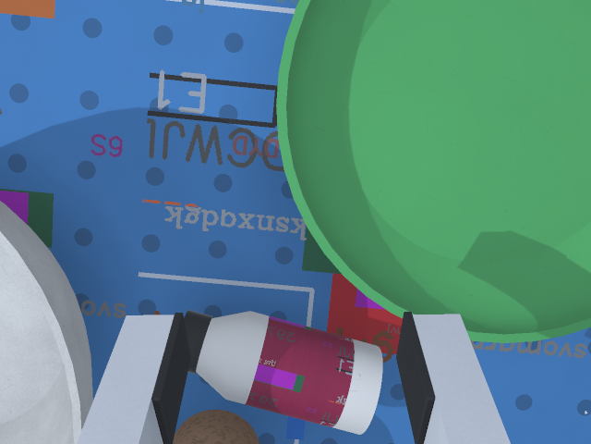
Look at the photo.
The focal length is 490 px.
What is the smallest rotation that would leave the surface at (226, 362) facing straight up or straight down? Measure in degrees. about 27°
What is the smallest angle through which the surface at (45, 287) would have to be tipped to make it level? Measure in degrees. about 81°
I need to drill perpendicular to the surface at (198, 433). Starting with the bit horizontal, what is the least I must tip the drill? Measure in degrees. about 5°
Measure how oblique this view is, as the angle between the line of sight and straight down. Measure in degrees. about 8°
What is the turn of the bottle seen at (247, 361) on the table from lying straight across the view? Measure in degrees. about 16°
